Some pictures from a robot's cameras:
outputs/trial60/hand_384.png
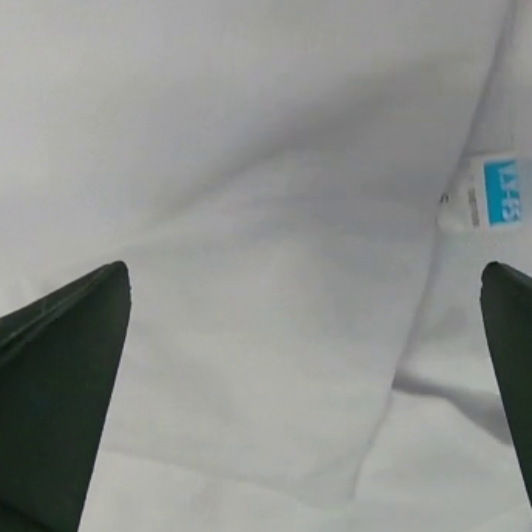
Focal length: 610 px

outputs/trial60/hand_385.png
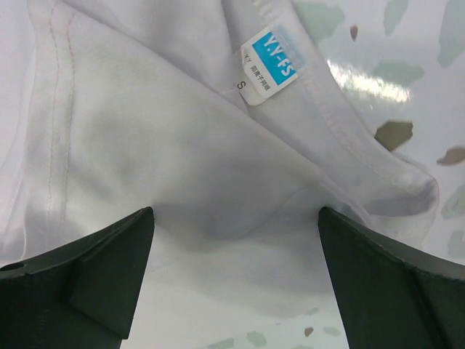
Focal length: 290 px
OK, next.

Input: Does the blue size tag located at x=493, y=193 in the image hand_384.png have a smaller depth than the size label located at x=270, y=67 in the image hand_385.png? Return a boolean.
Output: false
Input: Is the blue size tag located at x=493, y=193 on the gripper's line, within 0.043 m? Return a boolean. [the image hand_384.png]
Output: false
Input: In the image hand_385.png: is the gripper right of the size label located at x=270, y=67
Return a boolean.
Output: false
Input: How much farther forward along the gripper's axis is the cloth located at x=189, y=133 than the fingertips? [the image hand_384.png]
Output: 0.062 m
